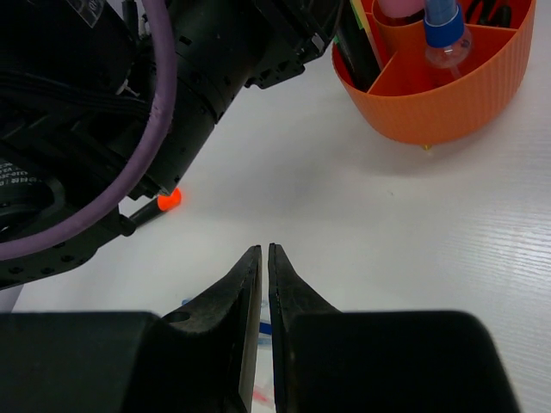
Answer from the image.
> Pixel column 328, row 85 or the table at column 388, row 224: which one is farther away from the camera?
pixel column 328, row 85
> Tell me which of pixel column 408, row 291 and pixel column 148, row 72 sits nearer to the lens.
pixel column 148, row 72
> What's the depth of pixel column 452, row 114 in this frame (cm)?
26.5
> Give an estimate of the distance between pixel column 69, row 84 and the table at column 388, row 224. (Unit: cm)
26.9
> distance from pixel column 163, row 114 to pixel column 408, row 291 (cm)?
24.4
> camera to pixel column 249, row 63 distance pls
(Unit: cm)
19.5
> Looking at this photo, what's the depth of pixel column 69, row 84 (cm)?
12.7
